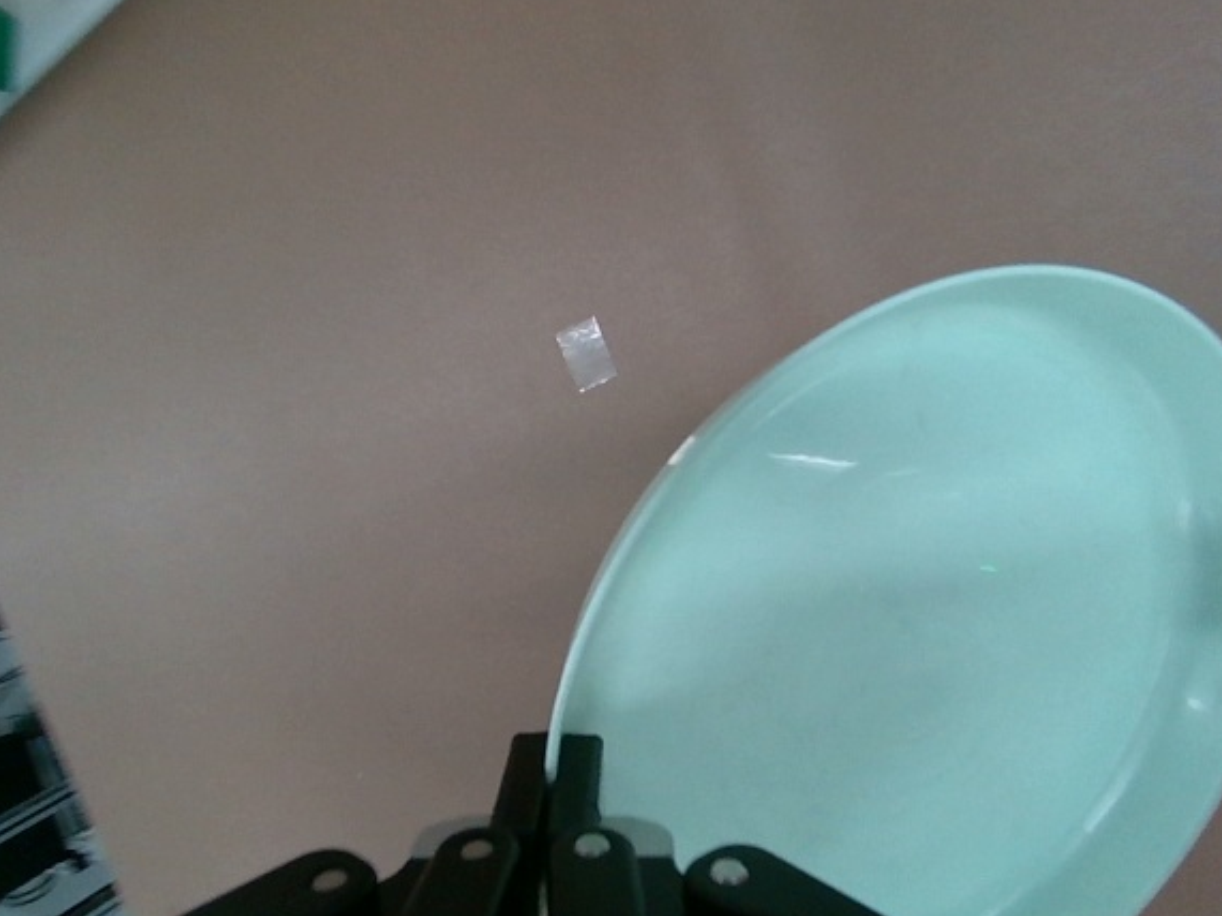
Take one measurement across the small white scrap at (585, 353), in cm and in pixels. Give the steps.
Physical size ≈ 3.0 cm
Endpoints: (574, 323), (598, 385)
Apparent size = √((598 − 574)² + (385 − 323)²) = 66 px
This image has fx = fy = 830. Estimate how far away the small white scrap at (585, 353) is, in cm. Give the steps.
Depth = focal length × physical size ÷ apparent size = 830 × 3.0 ÷ 66 = 37.7 cm
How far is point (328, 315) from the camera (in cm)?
44.9
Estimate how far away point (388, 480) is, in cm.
45.9
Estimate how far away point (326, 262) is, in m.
0.441
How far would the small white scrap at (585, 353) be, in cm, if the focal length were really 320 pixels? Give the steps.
Depth = focal length × physical size ÷ apparent size = 320 × 3.0 ÷ 66 = 14.5 cm
